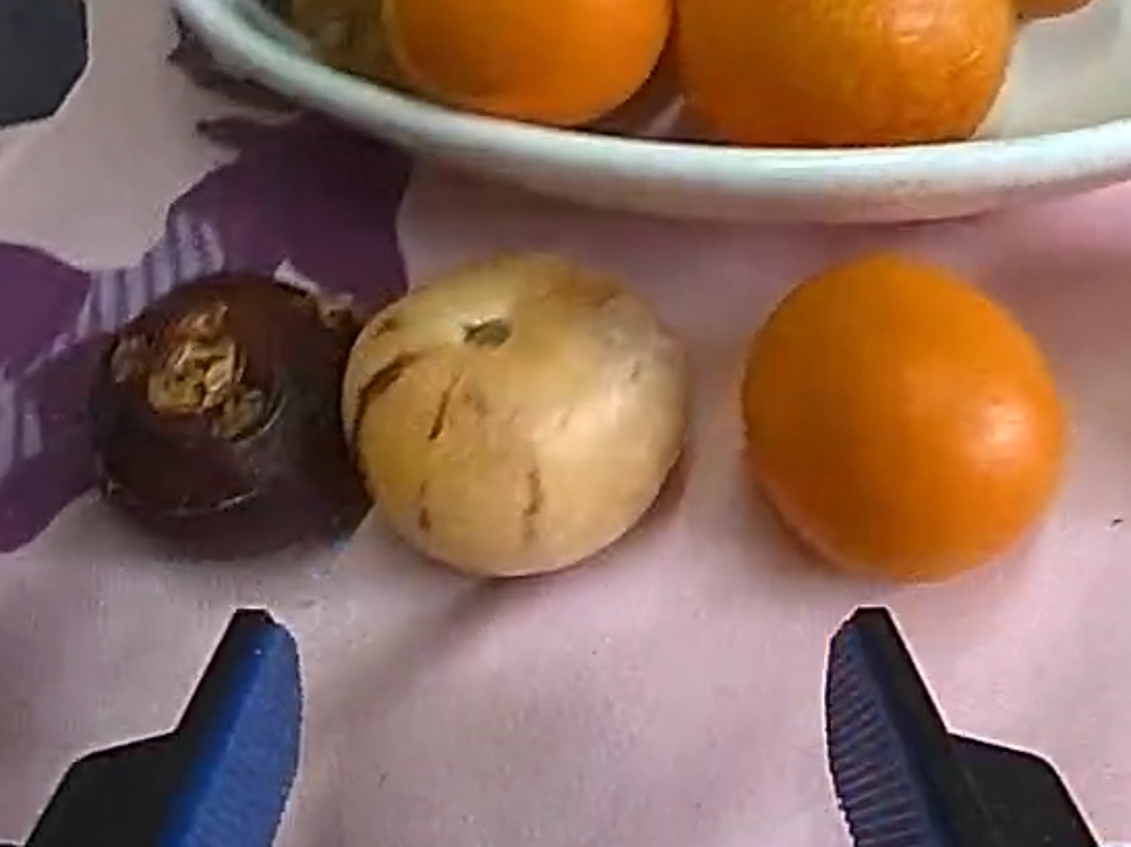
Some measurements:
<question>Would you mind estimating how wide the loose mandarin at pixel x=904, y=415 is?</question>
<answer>39 millimeters</answer>
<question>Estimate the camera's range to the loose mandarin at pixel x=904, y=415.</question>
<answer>135 millimeters</answer>
